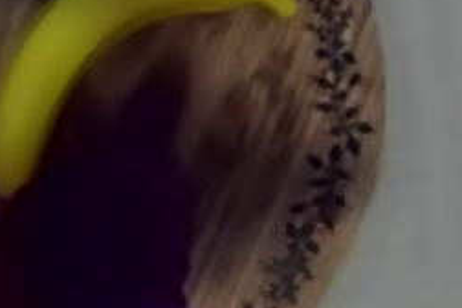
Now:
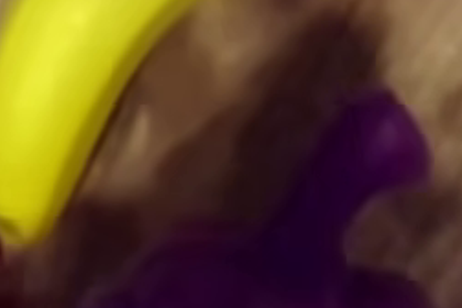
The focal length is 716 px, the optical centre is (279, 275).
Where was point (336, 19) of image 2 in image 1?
[160, 66]
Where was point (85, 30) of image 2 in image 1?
[40, 85]
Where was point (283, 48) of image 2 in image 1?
[135, 85]
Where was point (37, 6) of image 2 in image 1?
[16, 76]
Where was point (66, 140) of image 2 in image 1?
[35, 140]
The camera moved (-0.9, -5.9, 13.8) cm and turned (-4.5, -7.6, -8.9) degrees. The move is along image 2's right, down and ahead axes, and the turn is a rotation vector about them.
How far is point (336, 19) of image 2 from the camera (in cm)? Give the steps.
Match in image 1: (160, 66)
Lens distortion: too large to triangulate
Depth by eye ≈ 15.1 cm
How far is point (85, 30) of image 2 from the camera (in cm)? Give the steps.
Match in image 1: (40, 85)
Lens distortion: too large to triangulate
Depth by eye ≈ 11.8 cm
